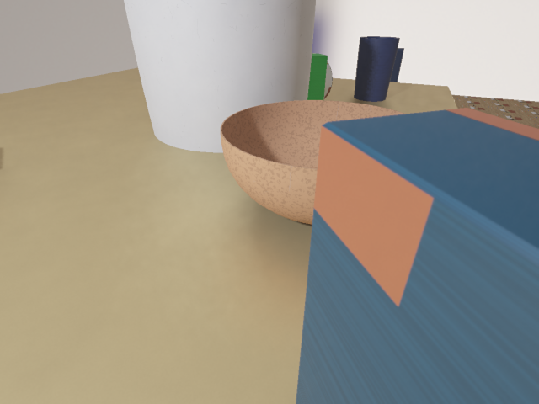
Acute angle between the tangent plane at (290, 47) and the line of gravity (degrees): 1°
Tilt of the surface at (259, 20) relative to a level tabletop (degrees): 90°
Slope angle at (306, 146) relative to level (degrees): 49°
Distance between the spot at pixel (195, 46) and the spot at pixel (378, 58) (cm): 37.5 centimeters
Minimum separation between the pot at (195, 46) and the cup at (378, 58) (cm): 16.5 centimeters
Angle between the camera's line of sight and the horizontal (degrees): 31°
